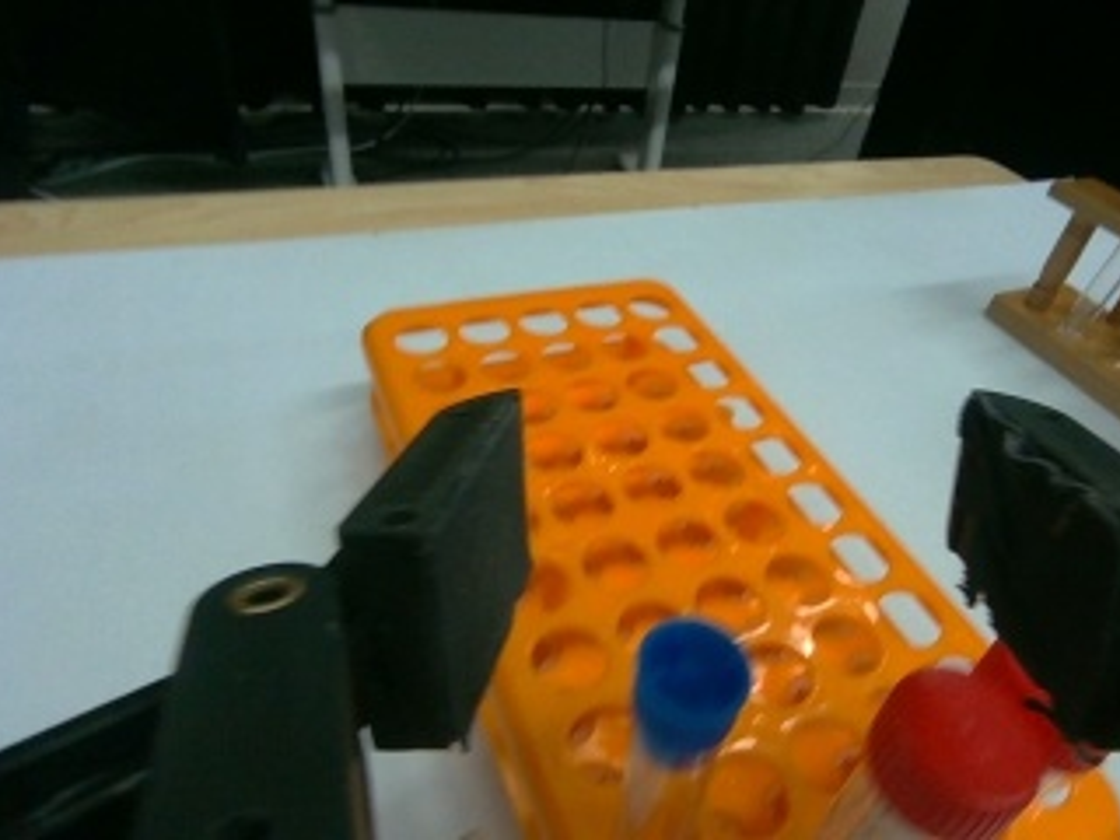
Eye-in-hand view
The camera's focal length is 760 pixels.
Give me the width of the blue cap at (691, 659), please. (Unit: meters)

0.015 m

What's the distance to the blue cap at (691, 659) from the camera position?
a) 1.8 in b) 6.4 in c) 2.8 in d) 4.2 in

d

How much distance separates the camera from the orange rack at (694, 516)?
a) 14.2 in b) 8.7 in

b

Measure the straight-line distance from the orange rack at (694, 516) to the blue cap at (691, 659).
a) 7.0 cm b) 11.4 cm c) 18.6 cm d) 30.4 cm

b

